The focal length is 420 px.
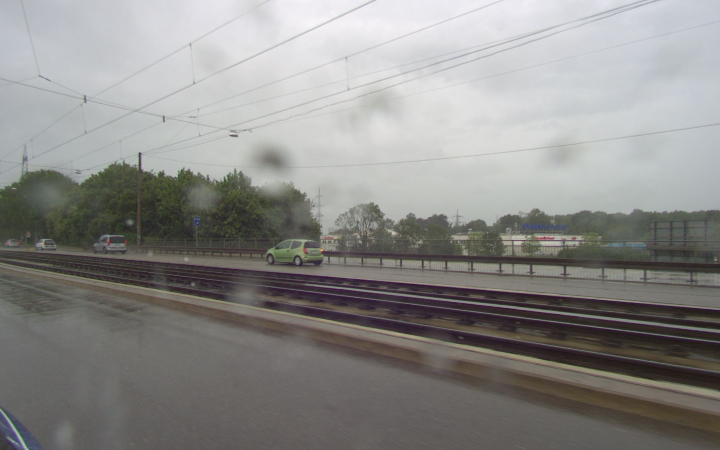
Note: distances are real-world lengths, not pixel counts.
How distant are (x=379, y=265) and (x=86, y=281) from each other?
14364mm

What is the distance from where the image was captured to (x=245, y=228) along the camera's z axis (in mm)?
44532

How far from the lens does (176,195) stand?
50362 mm

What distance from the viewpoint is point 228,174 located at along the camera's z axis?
52191 millimetres

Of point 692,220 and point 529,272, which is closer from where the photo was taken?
point 529,272

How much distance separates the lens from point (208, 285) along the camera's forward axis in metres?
12.0

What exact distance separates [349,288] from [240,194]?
128ft

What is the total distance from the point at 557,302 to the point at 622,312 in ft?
3.73

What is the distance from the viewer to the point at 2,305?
8.60 m

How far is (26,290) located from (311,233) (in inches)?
2293

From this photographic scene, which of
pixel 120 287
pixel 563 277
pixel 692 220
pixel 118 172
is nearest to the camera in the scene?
pixel 120 287

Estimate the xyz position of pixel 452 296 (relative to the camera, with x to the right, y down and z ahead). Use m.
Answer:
(2.36, 1.77, 10.75)

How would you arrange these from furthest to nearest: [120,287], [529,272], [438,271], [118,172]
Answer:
[118,172] > [438,271] > [529,272] > [120,287]

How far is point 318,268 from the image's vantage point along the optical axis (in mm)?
21508

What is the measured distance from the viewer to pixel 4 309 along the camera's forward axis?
818 cm

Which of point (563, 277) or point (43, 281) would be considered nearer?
point (43, 281)

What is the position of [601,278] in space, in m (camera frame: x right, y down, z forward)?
(8.93, 1.93, 15.73)

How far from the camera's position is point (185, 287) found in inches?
489

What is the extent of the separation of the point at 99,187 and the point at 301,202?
3139 centimetres

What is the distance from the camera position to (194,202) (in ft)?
146

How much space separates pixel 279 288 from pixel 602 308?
740 centimetres

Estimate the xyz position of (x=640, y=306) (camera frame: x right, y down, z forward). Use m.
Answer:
(5.33, 1.50, 8.10)

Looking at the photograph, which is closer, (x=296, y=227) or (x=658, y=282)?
(x=658, y=282)
